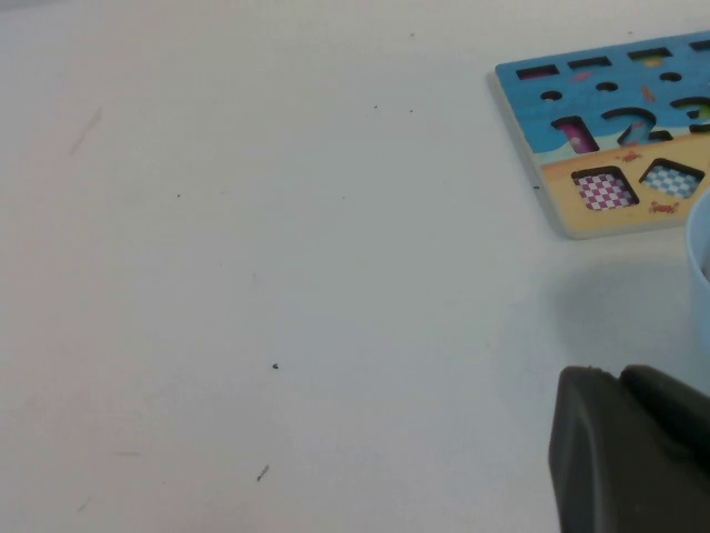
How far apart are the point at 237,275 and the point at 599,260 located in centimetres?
18.3

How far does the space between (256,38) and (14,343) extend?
315 millimetres

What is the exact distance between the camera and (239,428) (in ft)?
0.948

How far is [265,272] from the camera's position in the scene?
1.161 feet

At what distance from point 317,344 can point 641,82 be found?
0.905 ft

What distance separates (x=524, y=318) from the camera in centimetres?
31.2

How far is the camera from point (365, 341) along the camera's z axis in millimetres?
313

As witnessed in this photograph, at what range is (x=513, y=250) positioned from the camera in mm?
344

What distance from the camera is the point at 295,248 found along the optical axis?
0.365 m

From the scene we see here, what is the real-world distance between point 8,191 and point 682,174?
40.3 centimetres

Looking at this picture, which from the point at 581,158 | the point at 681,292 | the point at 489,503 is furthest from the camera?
the point at 581,158

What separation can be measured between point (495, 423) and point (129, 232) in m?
0.236

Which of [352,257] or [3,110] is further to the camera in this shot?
[3,110]

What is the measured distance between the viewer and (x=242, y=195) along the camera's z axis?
15.88 inches

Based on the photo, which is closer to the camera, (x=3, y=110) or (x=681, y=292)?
(x=681, y=292)

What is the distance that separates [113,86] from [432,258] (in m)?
0.306

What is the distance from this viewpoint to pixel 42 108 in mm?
500

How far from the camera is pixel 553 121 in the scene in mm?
412

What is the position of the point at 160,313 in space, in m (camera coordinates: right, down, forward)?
(-0.100, 0.021, 0.342)

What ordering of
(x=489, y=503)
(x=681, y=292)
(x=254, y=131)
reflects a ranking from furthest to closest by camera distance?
(x=254, y=131) > (x=681, y=292) > (x=489, y=503)

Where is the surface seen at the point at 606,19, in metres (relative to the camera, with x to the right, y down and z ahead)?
(0.185, -0.189, 0.507)

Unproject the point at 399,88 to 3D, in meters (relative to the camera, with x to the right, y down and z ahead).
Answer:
(0.029, -0.129, 0.471)

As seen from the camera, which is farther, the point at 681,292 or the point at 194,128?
the point at 194,128
